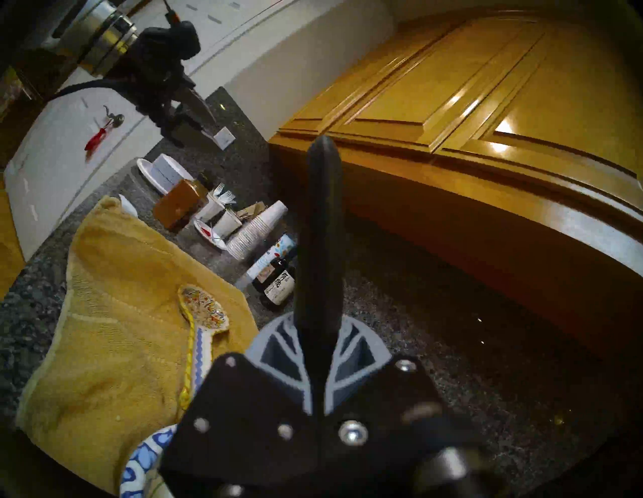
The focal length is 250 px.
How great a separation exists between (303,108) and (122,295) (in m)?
1.085

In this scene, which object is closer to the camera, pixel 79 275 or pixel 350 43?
pixel 79 275

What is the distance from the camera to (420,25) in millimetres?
1044

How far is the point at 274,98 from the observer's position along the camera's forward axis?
105.2cm

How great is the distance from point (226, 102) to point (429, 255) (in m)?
0.997

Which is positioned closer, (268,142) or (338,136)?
(338,136)

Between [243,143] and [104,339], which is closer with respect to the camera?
[104,339]

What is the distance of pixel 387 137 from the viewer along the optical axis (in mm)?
547

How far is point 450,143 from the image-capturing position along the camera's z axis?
425 mm

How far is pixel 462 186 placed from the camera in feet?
1.253

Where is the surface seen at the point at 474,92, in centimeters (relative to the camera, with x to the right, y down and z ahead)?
(35.1, -34.6, 47.6)

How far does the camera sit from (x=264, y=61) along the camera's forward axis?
3.169ft

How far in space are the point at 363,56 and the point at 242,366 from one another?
4.850 feet

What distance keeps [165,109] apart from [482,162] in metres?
0.451

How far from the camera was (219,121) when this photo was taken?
0.996 m

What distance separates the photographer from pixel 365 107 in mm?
722

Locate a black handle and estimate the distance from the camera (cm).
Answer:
(322, 222), 10.5 cm

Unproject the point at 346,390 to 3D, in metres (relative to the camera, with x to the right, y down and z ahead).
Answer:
(0.009, 0.044, 0.071)
